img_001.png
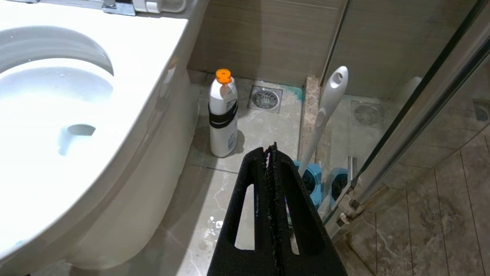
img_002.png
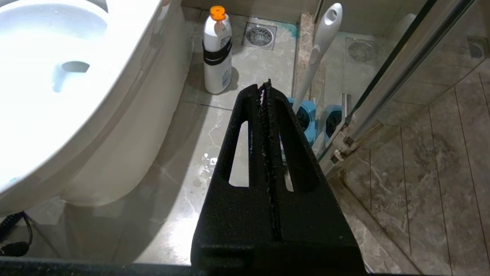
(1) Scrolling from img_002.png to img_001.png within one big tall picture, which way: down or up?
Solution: Up
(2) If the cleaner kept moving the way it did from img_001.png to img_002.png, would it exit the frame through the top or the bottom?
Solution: The top
